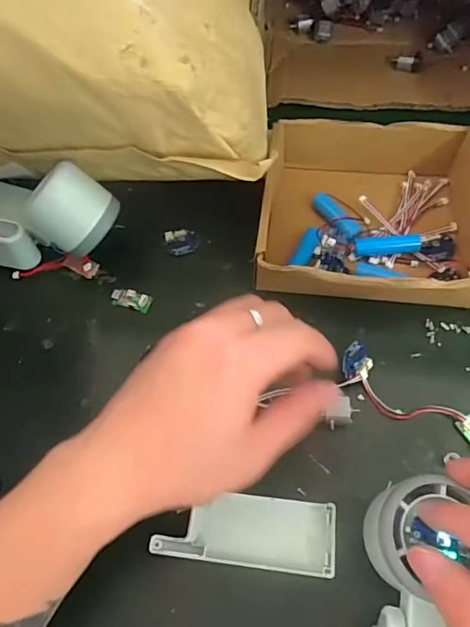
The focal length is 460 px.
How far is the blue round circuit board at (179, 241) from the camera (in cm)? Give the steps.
Opposite edges: (164, 242), (199, 242)
Real size: about 3.0 cm
Apparent size = 199 - 164 = 35 px
Distance = focal length * real size / apparent size = 460 * 3.0 / 35 = 39.4 cm
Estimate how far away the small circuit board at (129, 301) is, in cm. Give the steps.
Opposite edges: (111, 293), (151, 305)
Real size: about 3.3 cm
Apparent size = sqrt((151 - 111)^2 + (305 - 293)^2) = 42 px
Distance = focal length * real size / apparent size = 460 * 3.3 / 42 = 36.1 cm
